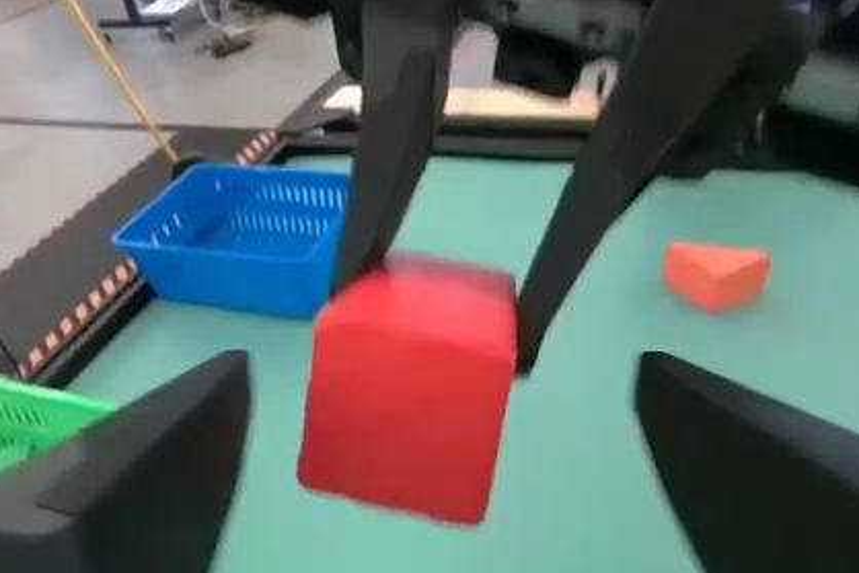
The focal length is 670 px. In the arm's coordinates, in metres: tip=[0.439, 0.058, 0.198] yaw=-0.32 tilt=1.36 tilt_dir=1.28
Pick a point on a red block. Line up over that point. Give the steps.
Red block: pixel (412, 372)
Going straight down, the gripper lands at: (448, 423)
Offset right in the picture: about -0.005 m
Offset up in the picture: about 0.007 m
Picture right, in the arm's axes = (cos(yaw), sin(yaw)) = (cos(-0.32), sin(-0.32)) = (0.949, -0.315)
Picture up, in the arm's axes = (-sin(yaw), cos(yaw)) = (0.315, 0.949)
Move = offset right * picture right + offset up * picture up = -0.005 * (0.949, -0.315) + 0.007 * (0.315, 0.949) = (-0.003, 0.008) m
Goal = tip + move = (0.439, 0.058) + (-0.003, 0.008) = (0.436, 0.066) m
Length of the move = sqrt((-0.003)^2 + 0.008^2) = 0.009 m
Lined up before moving (within 0.02 m)? 0.009 < 0.02, so yes
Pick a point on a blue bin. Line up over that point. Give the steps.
Blue bin: pixel (243, 270)
Going straight down, the gripper lands at: (448, 423)
Offset right in the picture: about -0.120 m
Offset up in the picture: about 0.285 m
Picture right, in the arm's axes = (cos(yaw), sin(yaw)) = (cos(-0.32), sin(-0.32)) = (0.949, -0.315)
Picture up, in the arm's axes = (-sin(yaw), cos(yaw)) = (0.315, 0.949)
Move = offset right * picture right + offset up * picture up = -0.120 * (0.949, -0.315) + 0.285 * (0.315, 0.949) = (-0.024, 0.308) m
Goal = tip + move = (0.439, 0.058) + (-0.024, 0.308) = (0.415, 0.366) m
Length of the move = sqrt((-0.024)^2 + 0.308^2) = 0.309 m
Lined up before moving (within 0.02 m)? 0.309 >= 0.02, so no
